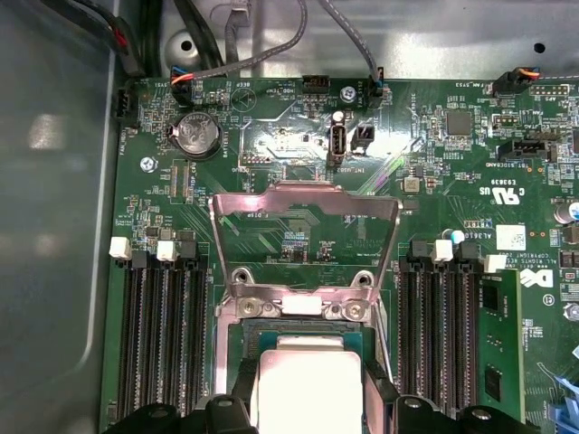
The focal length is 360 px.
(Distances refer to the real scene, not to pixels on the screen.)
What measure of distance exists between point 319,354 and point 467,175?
0.105 m

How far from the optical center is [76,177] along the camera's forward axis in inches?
5.79

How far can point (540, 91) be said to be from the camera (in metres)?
0.168

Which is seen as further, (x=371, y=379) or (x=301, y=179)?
(x=301, y=179)

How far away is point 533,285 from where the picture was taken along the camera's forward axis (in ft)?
0.522

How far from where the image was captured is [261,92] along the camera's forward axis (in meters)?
0.173

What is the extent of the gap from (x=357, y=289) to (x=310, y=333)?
1.11 inches

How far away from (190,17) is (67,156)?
0.340 feet

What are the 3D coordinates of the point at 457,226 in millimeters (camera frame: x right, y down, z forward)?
(77, 2, 163)

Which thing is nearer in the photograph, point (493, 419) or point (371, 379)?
point (493, 419)

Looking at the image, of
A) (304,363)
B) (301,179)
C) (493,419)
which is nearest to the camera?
(493,419)

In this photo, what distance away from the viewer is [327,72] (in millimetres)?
186

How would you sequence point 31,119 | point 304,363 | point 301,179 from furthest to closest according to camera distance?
point 301,179
point 304,363
point 31,119

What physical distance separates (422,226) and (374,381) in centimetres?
7.2

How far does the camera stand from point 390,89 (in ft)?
0.559

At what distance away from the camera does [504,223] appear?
16.2cm

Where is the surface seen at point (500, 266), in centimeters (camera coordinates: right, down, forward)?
(8.4, 1.8, 14.1)

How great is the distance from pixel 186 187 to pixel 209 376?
0.087m

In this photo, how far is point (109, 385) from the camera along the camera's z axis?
16.0 cm

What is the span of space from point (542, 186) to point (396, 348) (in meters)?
0.100

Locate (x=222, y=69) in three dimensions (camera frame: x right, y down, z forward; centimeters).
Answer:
(-2.9, -6.5, 15.3)

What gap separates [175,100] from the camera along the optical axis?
0.174m

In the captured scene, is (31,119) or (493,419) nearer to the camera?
(493,419)
